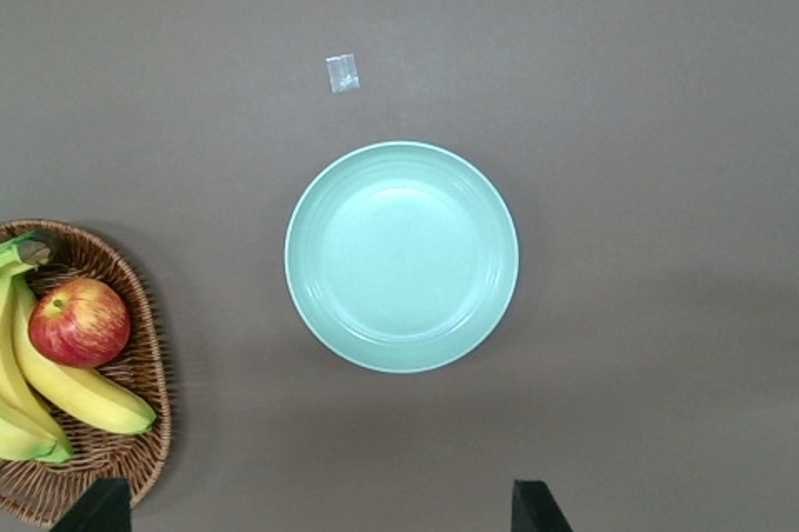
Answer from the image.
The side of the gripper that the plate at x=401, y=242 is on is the right.
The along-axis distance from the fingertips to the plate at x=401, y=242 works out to 40.7 cm.
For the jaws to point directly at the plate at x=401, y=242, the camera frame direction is up.
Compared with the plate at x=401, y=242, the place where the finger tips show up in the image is lower.
